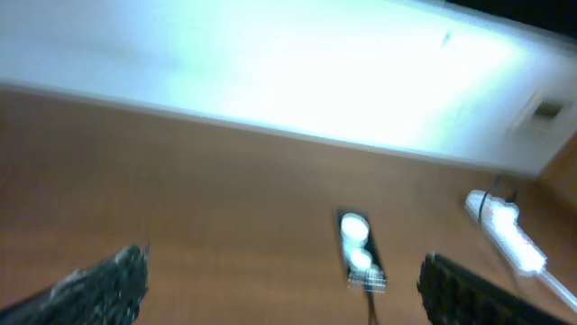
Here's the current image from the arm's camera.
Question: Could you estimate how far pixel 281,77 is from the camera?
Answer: 74.4 cm

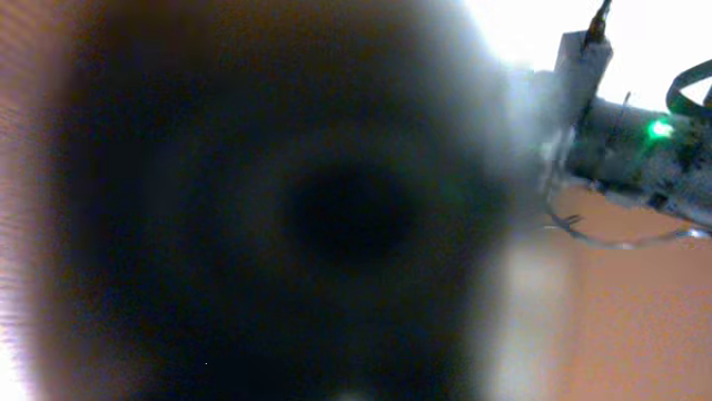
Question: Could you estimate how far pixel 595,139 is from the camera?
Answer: 22.2 cm

